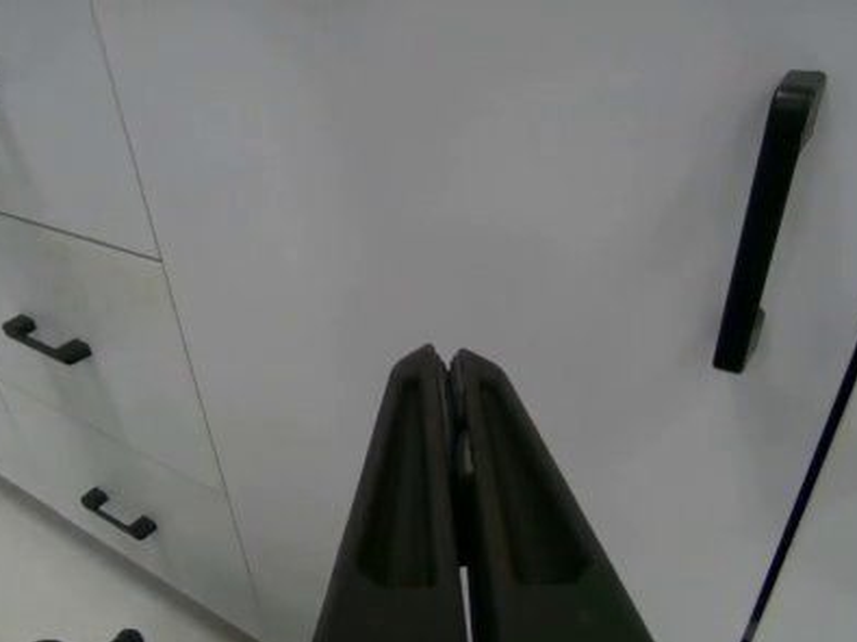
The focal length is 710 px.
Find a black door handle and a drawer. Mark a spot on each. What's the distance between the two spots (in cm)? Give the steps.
Black door handle: pixel (799, 90), depth: about 20.0 cm
Drawer: pixel (90, 291), depth: about 54.6 cm
Gap in the image plane: about 35.2 cm
Depth gap = 54.6 - 20.0 = 34.6 cm
Distance = sqrt(gap in the image plane^2 + depth gap^2) = sqrt(35.2^2 + 34.6^2) = 49.4 cm
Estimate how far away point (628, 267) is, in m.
0.283
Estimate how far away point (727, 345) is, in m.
0.253
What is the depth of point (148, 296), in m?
0.501
